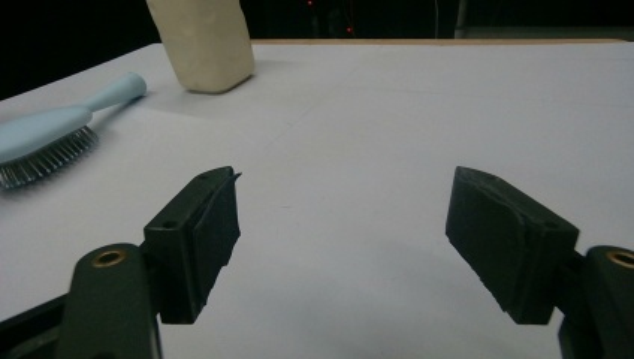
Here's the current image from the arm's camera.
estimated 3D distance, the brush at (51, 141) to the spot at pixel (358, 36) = 193 cm
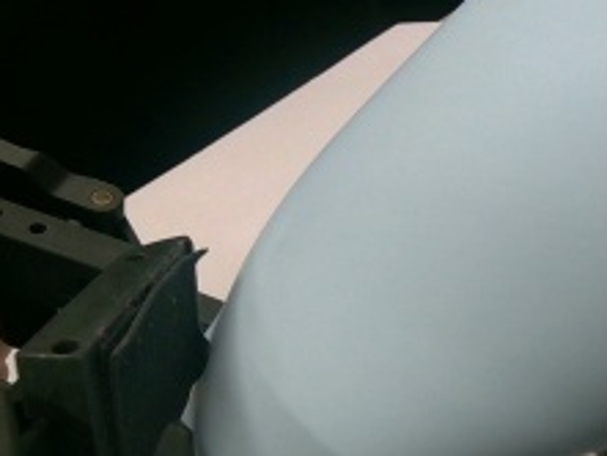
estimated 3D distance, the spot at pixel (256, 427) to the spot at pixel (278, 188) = 33 cm
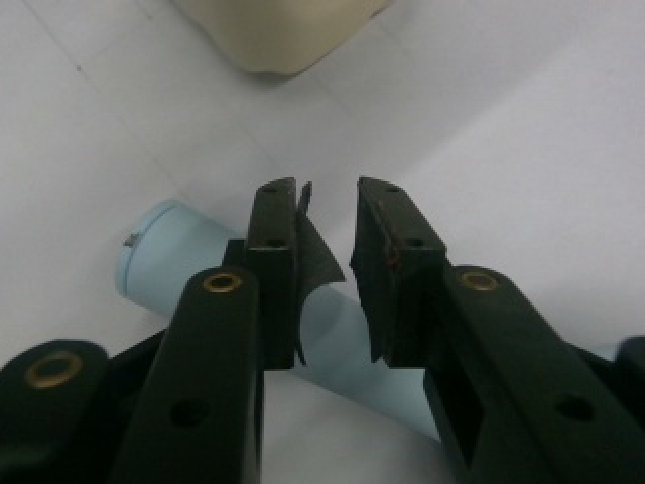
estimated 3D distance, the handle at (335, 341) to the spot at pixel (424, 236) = 4 cm
